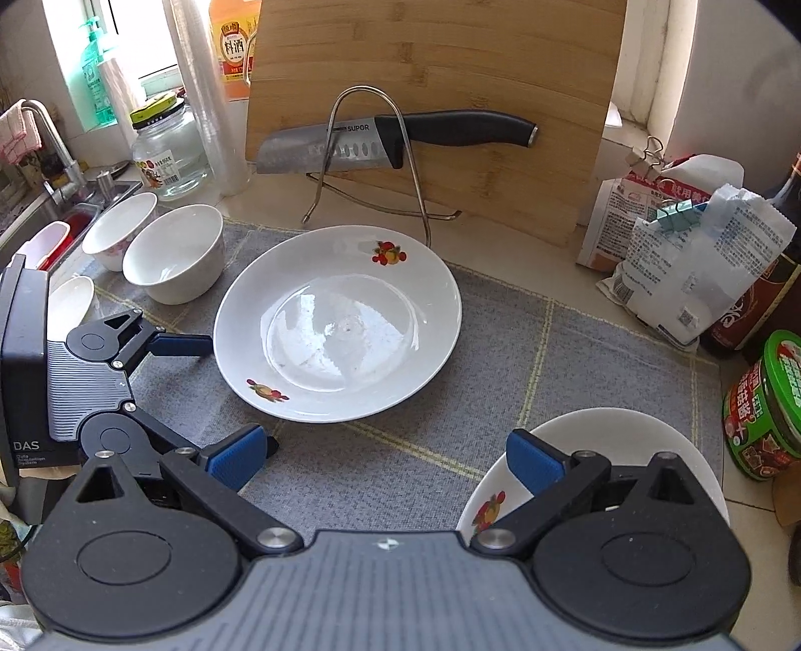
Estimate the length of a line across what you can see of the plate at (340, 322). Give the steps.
Physical size ≈ 17.8 cm
Opposite edges: (215, 357), (458, 291)
Apparent size = √((458 − 215)² + (357 − 291)²) = 252 px
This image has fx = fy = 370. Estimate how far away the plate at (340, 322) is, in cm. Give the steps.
Distance from the camera = focal length × physical size ÷ apparent size = 370 × 17.8 ÷ 252 = 26.1 cm
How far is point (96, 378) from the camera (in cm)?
17.5
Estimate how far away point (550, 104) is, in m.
0.21
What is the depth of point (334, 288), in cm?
30.5
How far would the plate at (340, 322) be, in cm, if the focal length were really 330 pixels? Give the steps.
Distance from the camera = focal length × physical size ÷ apparent size = 330 × 17.8 ÷ 252 = 23.3 cm
